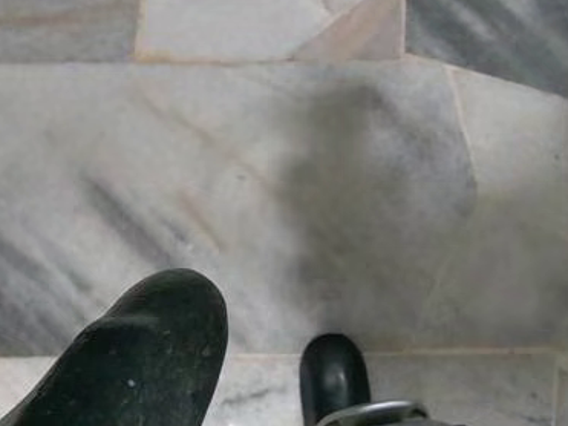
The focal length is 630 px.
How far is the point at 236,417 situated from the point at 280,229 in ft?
0.643

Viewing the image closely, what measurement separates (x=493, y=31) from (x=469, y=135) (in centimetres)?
12.4

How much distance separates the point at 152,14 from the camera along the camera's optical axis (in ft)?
2.353

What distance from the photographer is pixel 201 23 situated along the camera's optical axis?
71.0cm

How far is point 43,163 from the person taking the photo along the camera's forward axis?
69.7 cm

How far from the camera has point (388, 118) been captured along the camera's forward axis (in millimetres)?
670

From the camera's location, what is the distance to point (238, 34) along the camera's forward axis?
27.67 inches

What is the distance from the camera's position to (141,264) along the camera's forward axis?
0.666m

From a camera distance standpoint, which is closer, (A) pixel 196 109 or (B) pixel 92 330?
(B) pixel 92 330

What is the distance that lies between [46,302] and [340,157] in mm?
335

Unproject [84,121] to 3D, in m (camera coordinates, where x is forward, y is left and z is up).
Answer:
(0.701, 0.206, 0.095)

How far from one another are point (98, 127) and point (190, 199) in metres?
0.125

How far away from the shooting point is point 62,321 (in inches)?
26.12

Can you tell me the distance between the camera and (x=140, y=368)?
7.2cm

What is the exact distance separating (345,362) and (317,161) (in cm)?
21.2

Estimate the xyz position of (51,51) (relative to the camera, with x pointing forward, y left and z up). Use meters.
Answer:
(0.720, 0.244, 0.171)

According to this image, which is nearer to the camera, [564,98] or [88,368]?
[88,368]

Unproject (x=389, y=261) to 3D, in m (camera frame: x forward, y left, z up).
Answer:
(0.642, -0.111, -0.050)

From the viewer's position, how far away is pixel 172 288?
93mm

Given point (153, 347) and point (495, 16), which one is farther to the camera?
point (495, 16)

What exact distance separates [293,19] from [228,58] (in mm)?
83
